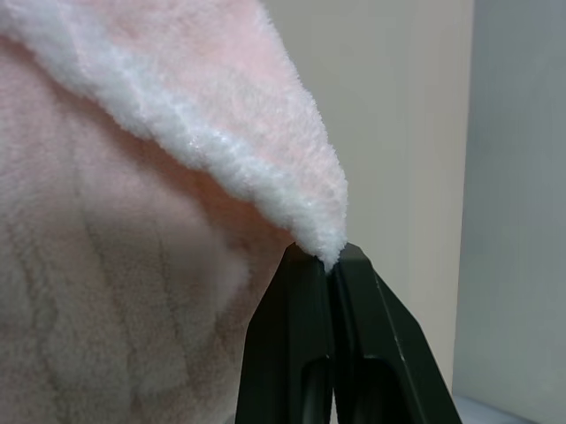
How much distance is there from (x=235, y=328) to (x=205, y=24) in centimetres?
7.5

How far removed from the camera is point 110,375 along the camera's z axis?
7.2 cm

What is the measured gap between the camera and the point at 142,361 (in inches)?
2.97

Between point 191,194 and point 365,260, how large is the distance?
0.135 feet

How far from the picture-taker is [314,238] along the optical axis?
0.073 metres

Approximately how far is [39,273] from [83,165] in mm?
22

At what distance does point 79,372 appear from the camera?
0.223ft

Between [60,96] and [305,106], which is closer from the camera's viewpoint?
[60,96]

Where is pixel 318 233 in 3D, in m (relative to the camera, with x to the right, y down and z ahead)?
(0.008, 0.004, 0.073)

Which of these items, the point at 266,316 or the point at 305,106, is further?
the point at 305,106

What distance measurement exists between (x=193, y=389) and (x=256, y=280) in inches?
1.21

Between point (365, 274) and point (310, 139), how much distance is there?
36 millimetres

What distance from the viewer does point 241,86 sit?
0.081 metres

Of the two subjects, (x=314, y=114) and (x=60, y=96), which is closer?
(x=60, y=96)

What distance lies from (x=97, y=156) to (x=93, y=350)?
39 mm

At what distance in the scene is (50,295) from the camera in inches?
2.53

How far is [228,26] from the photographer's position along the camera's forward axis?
0.279 feet

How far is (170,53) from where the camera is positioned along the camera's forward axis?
0.232 feet

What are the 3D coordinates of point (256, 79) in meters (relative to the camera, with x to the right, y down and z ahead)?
(-0.005, -0.033, 0.085)

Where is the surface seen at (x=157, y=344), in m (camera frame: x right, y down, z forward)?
(-0.027, 0.030, 0.077)

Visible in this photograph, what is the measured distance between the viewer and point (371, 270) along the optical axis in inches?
2.85
